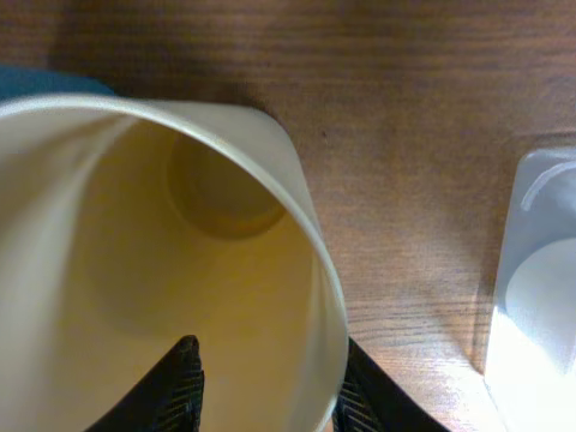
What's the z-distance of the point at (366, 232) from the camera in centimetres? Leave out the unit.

24.1

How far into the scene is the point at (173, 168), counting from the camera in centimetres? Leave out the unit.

21.5

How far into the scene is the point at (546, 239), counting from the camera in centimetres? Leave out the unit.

23.5

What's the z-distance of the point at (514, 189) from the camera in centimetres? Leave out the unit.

22.7

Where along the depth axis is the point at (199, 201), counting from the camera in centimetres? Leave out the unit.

22.5

